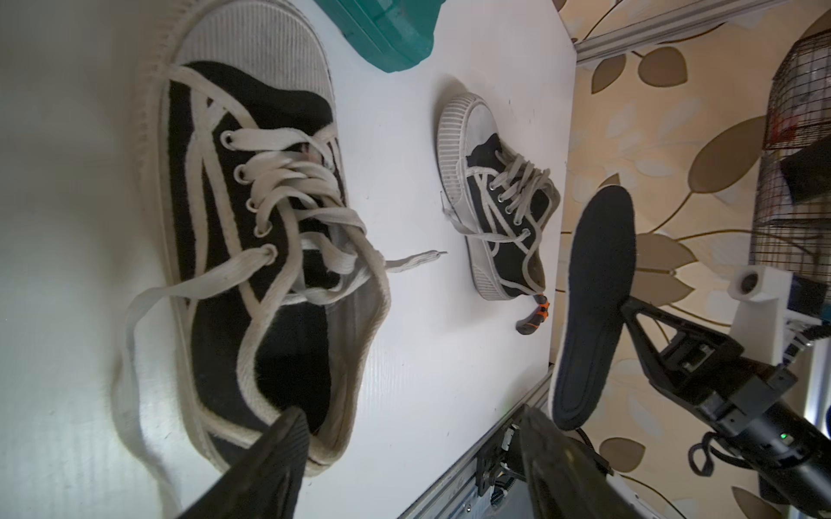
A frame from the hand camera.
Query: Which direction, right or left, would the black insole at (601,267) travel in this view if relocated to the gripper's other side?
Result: Left.
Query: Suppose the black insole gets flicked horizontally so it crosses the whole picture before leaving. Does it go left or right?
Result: Left.
